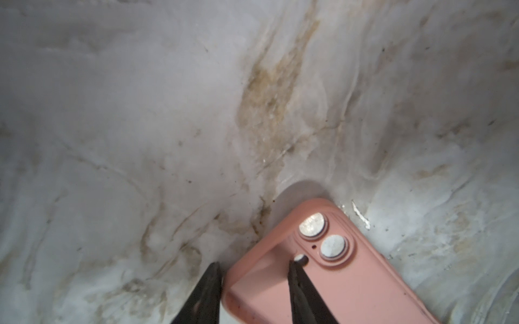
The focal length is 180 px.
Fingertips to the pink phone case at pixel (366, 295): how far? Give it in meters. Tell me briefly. About 0.067 m.
